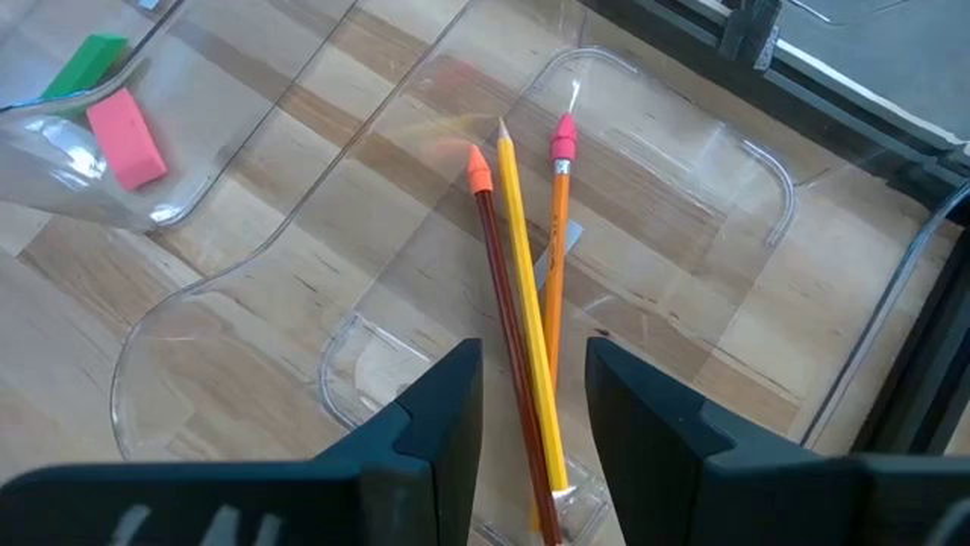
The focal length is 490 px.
Seen from the wrist camera, if the green eraser seen at x=99, y=52 were carried over to a box held by the gripper, which way would the green eraser seen at x=99, y=52 move, left or right?
A: left
B: right
B: right
To get the green eraser seen at x=99, y=52 centred in the shot as soon as possible, should the camera turn right or left?
A: left
B: right
A: left
